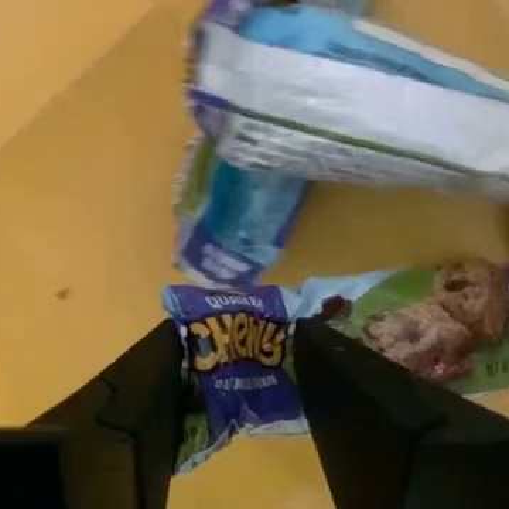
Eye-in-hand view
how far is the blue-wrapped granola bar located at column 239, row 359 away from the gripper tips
1.2 cm
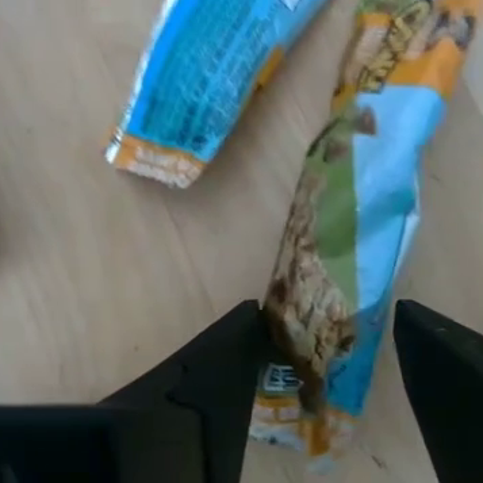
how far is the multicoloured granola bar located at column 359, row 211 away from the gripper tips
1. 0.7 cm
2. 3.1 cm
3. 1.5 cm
2. 3.1 cm
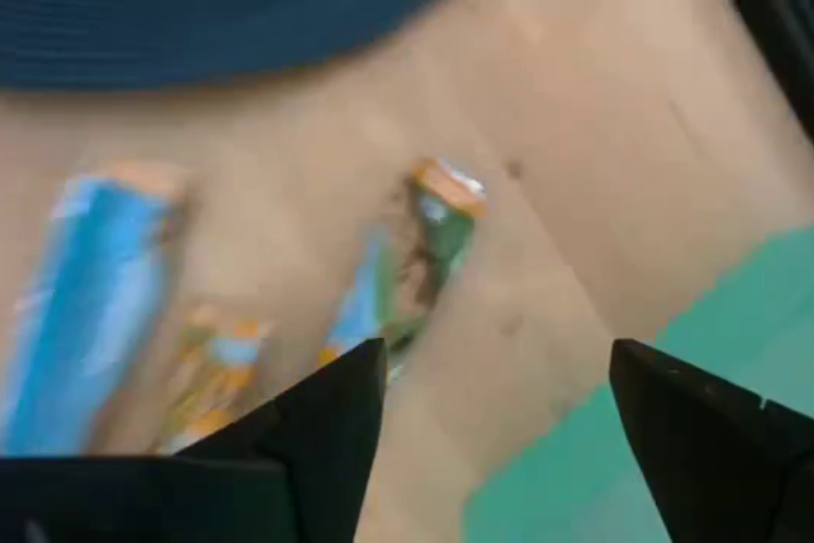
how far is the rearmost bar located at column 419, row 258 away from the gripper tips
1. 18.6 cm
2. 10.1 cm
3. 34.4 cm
2. 10.1 cm
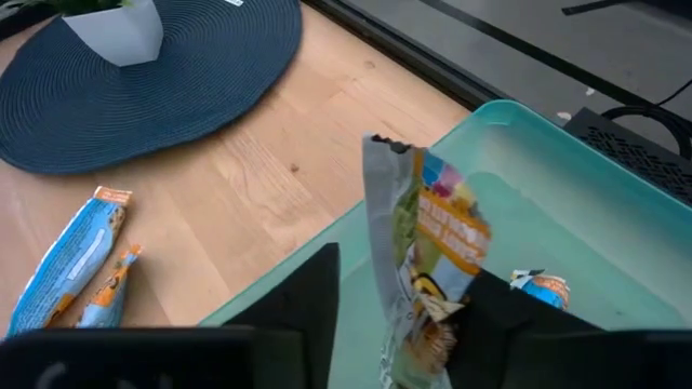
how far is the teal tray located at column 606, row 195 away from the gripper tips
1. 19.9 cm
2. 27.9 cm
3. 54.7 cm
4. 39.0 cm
1. 19.9 cm
